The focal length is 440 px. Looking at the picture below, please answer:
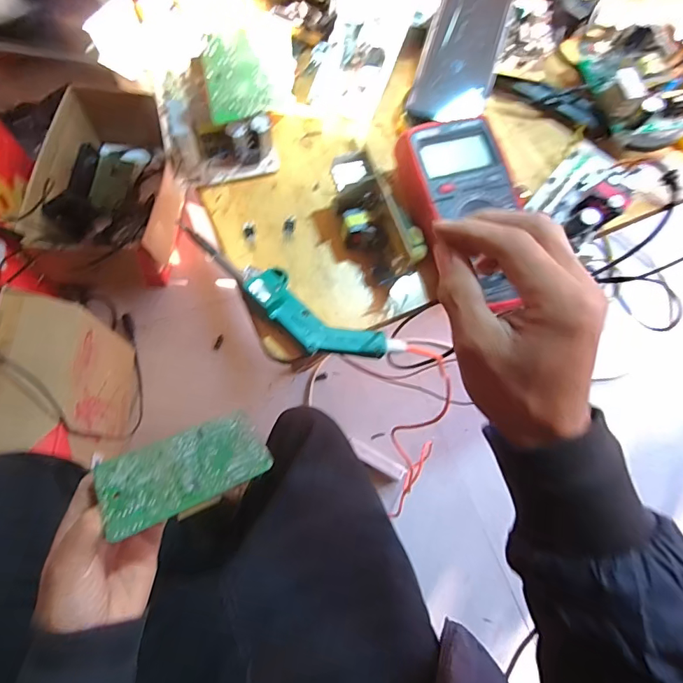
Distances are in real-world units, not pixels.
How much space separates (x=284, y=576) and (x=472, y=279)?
38.3 centimetres

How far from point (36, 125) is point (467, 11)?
1022 millimetres

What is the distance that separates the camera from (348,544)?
0.51 m

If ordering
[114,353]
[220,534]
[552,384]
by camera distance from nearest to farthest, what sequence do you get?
[552,384] < [220,534] < [114,353]

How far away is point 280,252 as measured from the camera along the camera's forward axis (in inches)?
16.06

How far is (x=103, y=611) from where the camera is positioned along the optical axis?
1.004 feet

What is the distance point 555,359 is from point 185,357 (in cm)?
81.6

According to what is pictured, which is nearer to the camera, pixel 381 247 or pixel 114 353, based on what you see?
pixel 381 247

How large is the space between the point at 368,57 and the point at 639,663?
0.50m

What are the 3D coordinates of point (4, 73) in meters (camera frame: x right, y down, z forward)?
(-0.852, -0.681, 0.949)

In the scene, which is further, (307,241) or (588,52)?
(588,52)

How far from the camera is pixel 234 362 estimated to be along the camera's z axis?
0.92 meters

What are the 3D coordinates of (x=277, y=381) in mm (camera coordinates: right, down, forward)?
(-141, 79, 916)

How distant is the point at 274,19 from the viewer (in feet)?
1.56

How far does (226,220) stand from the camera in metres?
0.41

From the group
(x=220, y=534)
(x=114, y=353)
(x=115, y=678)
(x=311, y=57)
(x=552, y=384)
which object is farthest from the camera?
(x=114, y=353)

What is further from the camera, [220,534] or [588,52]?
[220,534]

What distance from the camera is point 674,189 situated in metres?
0.45

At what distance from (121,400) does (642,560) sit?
803 mm

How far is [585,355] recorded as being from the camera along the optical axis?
243 millimetres

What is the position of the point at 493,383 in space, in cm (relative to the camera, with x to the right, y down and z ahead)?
(8.2, 2.1, 26.0)

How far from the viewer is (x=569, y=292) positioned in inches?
9.18

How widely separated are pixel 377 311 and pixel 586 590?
0.24m
